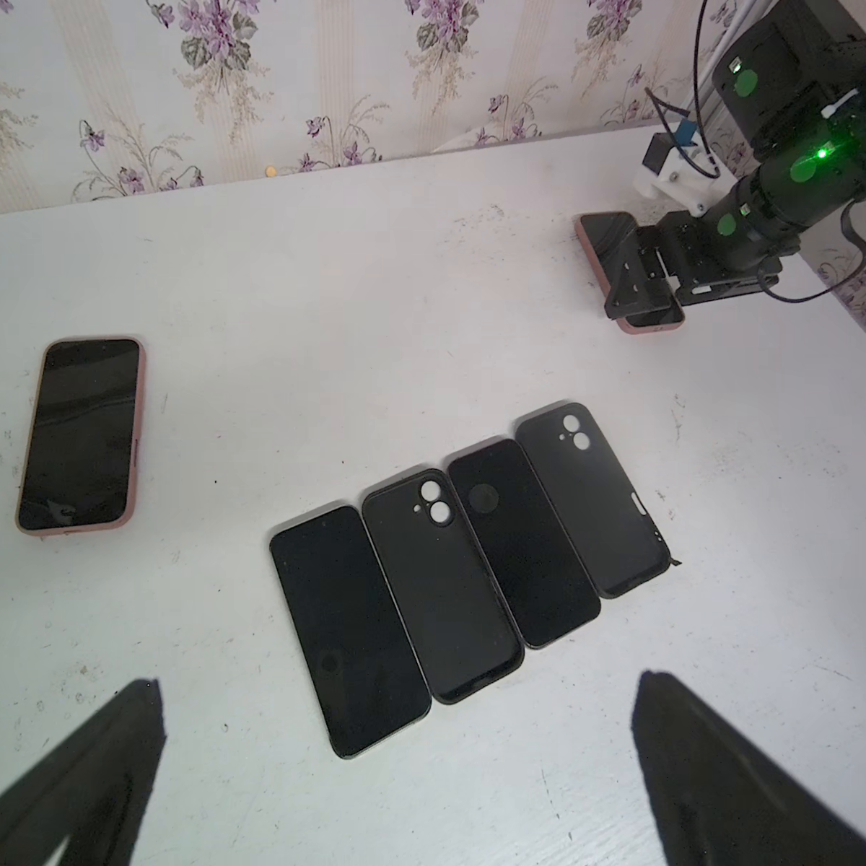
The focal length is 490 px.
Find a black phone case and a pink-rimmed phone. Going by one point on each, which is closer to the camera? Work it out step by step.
Black phone case: pixel (621, 548), depth ≈ 39.6 cm
Pink-rimmed phone: pixel (77, 494), depth ≈ 34.9 cm
Comparison: 34.9 < 39.6
Closer: pink-rimmed phone
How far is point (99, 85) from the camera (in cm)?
43.4
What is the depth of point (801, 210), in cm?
33.9
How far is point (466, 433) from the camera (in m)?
0.42
